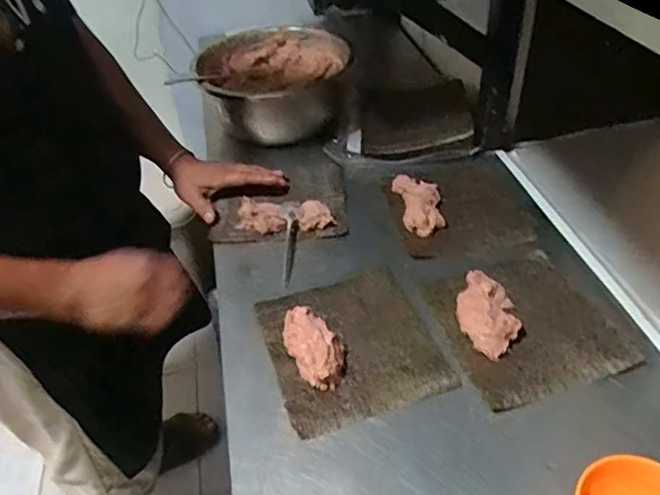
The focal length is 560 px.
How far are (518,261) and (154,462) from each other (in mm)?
728

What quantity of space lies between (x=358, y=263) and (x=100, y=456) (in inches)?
22.04

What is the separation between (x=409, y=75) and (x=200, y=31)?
2.790 ft

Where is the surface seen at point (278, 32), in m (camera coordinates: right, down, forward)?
(-0.099, -0.414, 1.080)

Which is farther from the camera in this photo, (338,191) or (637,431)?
(338,191)

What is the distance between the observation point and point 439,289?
2.370 feet

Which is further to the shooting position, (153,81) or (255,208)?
(153,81)

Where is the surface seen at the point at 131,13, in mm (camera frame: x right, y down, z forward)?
(-480, -566, 1357)

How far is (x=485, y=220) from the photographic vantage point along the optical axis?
0.82 meters

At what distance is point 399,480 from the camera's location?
53.6 centimetres

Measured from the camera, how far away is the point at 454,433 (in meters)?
0.57

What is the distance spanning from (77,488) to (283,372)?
0.55 m

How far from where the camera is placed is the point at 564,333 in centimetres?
65.2

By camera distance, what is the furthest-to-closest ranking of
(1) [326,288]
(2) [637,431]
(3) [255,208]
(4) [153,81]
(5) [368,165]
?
(4) [153,81], (5) [368,165], (3) [255,208], (1) [326,288], (2) [637,431]

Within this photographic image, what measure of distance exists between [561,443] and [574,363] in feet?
0.34

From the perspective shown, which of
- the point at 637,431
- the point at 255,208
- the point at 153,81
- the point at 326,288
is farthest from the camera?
the point at 153,81

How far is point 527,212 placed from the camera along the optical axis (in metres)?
0.83

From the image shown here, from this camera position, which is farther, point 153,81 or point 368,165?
point 153,81

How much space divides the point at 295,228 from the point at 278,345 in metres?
0.21

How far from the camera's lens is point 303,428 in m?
0.59

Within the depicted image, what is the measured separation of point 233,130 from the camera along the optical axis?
1060 mm

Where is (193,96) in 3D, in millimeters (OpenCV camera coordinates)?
(-357, -395, 1471)

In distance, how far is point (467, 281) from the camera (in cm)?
71.1
